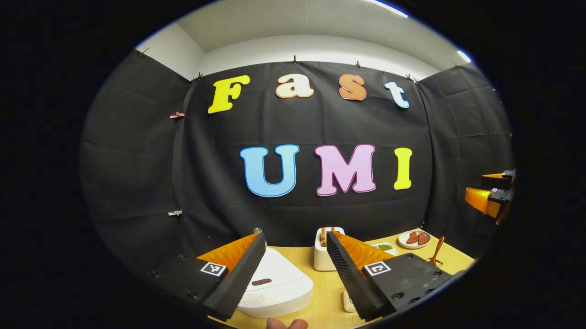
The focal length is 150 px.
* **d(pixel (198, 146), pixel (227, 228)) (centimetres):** 61
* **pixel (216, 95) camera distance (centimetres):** 80
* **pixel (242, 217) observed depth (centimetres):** 76
